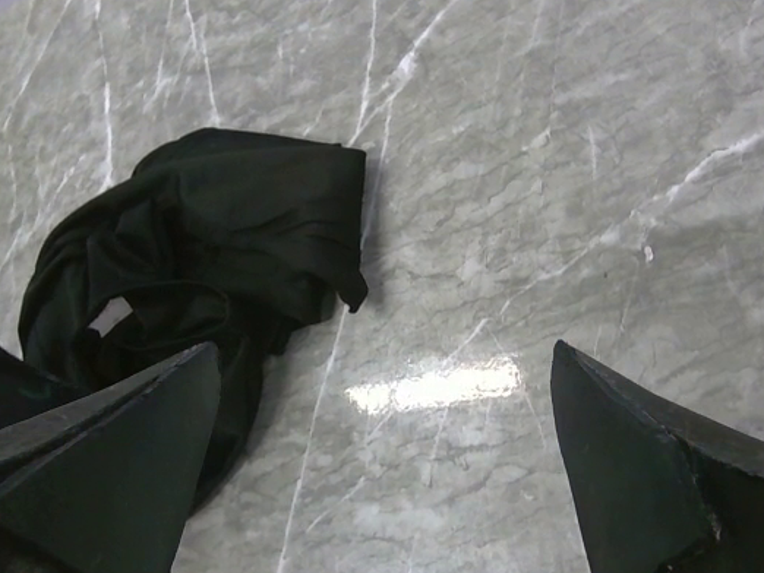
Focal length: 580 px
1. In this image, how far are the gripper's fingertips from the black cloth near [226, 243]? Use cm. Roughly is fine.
21
